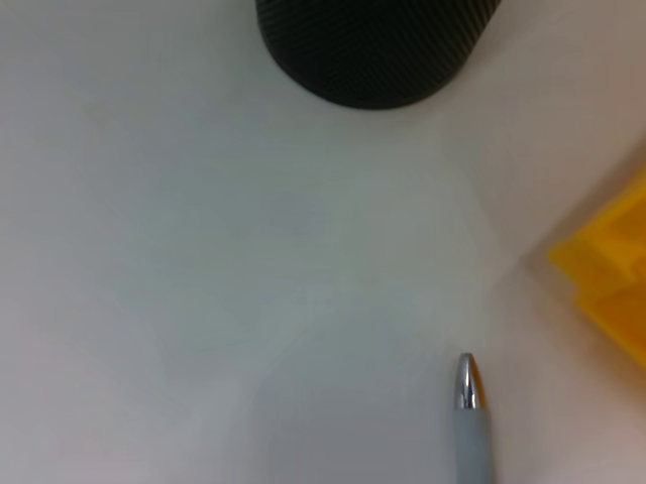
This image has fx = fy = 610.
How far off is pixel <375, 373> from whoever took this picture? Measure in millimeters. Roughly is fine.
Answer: Maybe 193 millimetres.
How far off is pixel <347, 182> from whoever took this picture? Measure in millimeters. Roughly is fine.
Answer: Maybe 207 millimetres.
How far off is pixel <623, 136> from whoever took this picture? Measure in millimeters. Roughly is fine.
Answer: Maybe 220 millimetres.
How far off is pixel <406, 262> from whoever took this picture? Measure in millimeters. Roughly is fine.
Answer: Maybe 202 millimetres.
